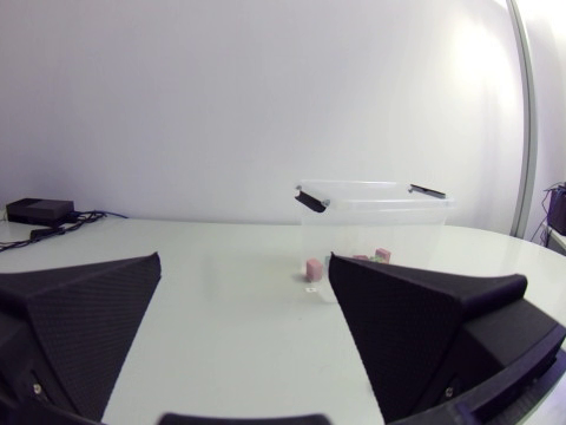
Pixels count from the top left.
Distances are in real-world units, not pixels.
Operator: How far is the spot at pixel (189,176) from the spot at pixel (416,391)?
Robot: Around 0.782 meters.
Operator: How far is the spot at pixel (281,108) from the spot at pixel (185,142)?
Robot: Around 0.299 meters.
Operator: How far is the spot at pixel (428,84) from the spot at pixel (315,182)?
Robot: Around 0.682 meters.
Operator: Please report the distance between the lens and the spot at pixel (189,176).
Robot: Around 0.752 meters.
